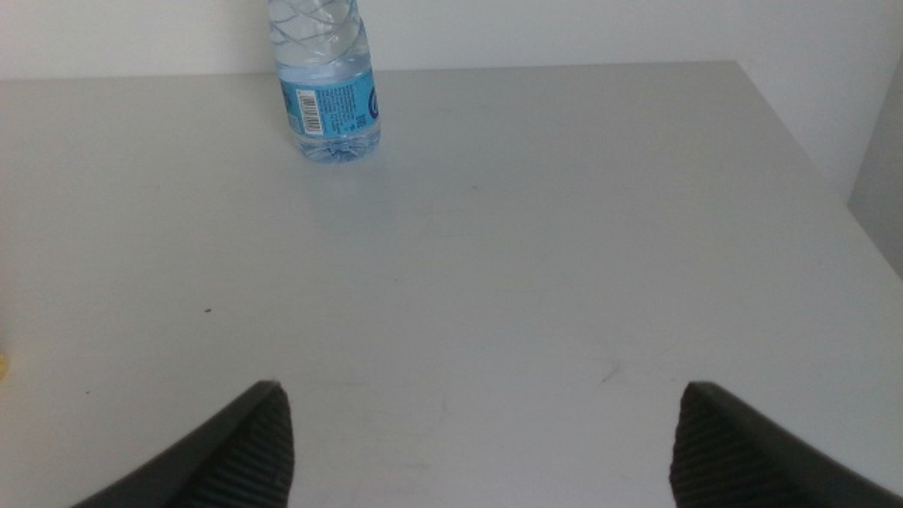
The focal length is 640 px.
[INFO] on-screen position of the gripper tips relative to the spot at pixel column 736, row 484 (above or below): above
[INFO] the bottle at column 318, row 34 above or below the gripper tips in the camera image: above
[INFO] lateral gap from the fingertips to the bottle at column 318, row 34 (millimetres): 95 left
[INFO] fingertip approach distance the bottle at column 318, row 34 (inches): 13
